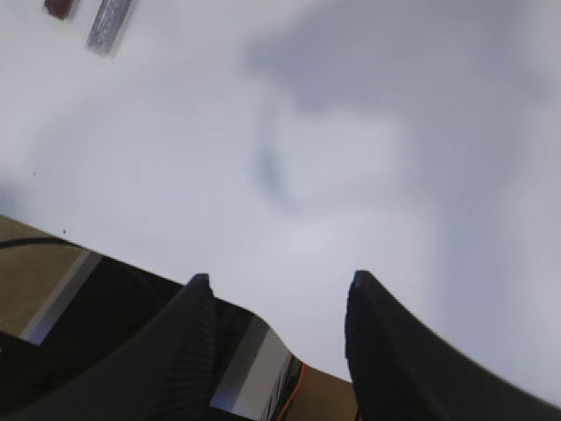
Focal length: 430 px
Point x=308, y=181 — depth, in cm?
roughly 30.2 cm
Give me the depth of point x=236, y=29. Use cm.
roughly 28.9 cm
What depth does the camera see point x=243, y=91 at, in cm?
roughly 29.6 cm
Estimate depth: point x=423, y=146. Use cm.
roughly 28.6 cm
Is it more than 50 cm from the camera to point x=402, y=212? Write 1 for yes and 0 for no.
0
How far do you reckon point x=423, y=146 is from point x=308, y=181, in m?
roughly 0.080 m
